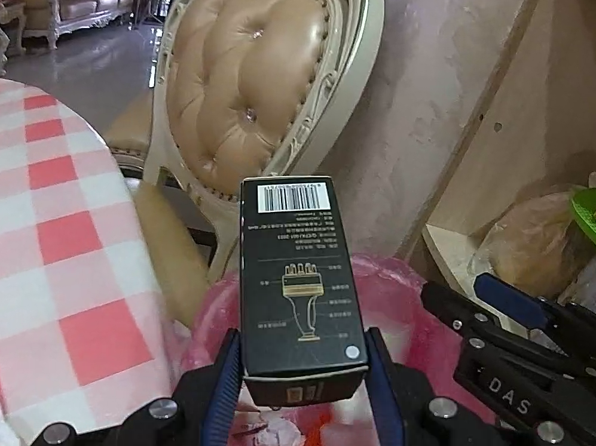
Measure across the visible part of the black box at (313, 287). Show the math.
Real size ≈ 3.8 cm
Edges: (240, 295), (353, 284)
Size in pixels = √((353 - 240)² + (295 - 284)²) = 114 px
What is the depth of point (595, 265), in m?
0.244
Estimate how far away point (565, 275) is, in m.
0.294
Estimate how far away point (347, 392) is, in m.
0.119
